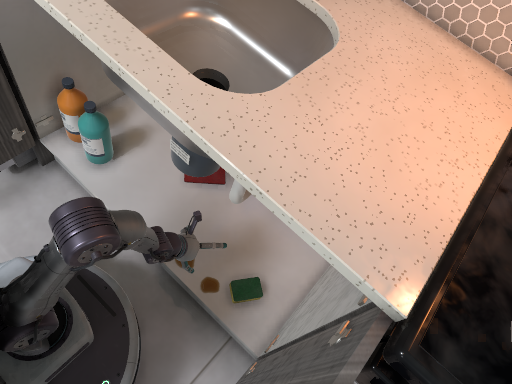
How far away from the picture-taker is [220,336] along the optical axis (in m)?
1.23

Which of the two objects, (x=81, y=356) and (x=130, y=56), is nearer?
(x=130, y=56)

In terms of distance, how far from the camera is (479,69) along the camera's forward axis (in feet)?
2.44

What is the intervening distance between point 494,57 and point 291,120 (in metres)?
0.53

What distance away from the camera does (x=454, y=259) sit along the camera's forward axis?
477 mm

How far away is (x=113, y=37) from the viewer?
0.54 m

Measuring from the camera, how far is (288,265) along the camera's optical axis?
1230mm

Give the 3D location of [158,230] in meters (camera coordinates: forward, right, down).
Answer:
(0.795, -0.214, 0.085)

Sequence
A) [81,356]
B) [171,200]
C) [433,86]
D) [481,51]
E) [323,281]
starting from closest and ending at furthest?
[433,86] < [481,51] < [81,356] < [323,281] < [171,200]

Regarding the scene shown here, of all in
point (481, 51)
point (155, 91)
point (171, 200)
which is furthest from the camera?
point (171, 200)

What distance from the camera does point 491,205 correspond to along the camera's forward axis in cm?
54.2

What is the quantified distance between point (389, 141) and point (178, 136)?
1.205ft

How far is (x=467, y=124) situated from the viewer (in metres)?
0.64

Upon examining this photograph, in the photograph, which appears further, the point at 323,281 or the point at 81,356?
the point at 323,281

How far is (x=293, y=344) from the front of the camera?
0.81 m

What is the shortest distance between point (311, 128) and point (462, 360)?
348mm

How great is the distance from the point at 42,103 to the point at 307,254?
100.2 cm

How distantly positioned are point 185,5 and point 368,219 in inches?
27.35

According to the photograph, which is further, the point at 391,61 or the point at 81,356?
the point at 81,356

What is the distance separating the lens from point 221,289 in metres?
1.13

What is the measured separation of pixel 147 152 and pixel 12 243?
540 millimetres

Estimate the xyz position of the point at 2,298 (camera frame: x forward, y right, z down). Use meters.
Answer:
(0.648, -0.454, 0.191)

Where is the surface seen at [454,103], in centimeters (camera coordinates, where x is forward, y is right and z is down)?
(66.3, 36.4, -16.2)
